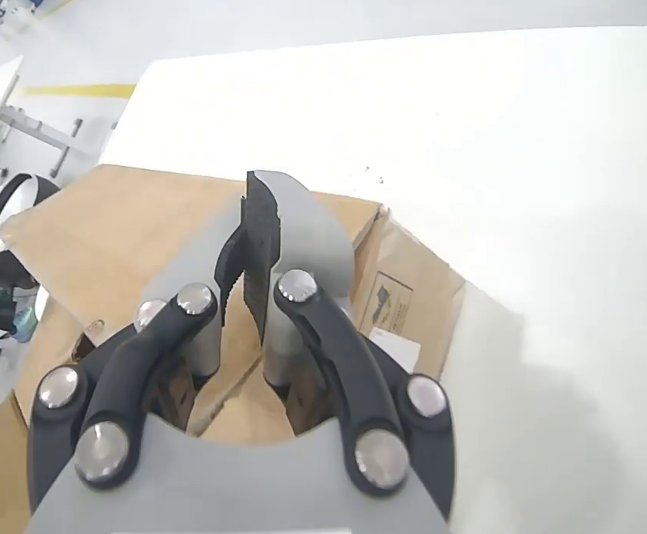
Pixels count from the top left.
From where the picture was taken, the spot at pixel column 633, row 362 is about 24.9 cm away.
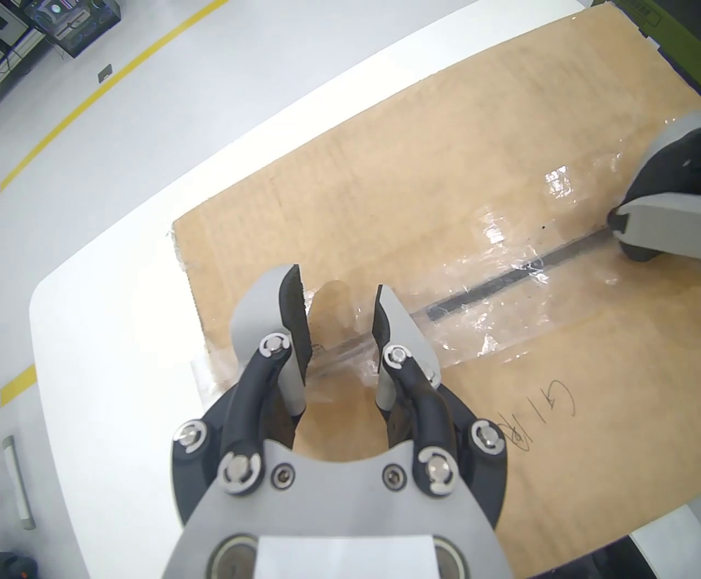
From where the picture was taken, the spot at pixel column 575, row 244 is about 10.8 cm away.
